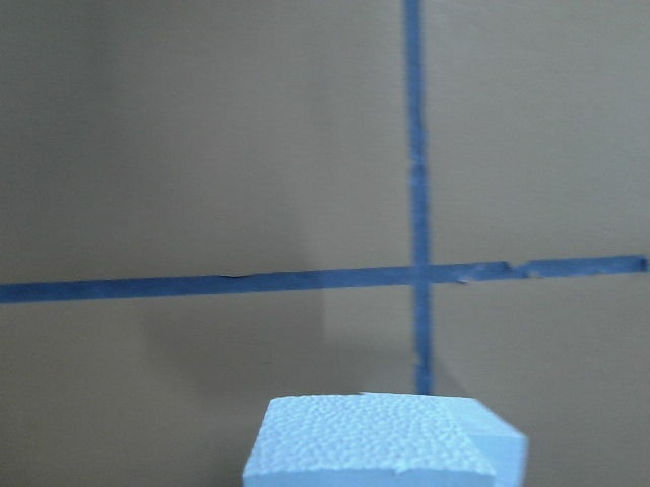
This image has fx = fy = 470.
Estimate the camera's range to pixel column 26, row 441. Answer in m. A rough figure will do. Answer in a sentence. In this image, the depth of pixel column 26, row 441 is roughly 0.24m.
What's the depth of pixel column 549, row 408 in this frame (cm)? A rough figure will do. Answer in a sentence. In camera coordinates, pixel column 549, row 408 has a depth of 25cm.
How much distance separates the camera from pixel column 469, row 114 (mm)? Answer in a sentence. Pixel column 469, row 114 lies at roughly 253mm from the camera.
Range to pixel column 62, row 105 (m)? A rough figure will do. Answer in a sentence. The estimated depth of pixel column 62, row 105 from the camera is 0.24m.
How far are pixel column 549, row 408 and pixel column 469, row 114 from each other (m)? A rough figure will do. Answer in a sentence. Measured in 3D, the distance from pixel column 549, row 408 to pixel column 469, row 114 is 0.16m.
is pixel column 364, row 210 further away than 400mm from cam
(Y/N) N
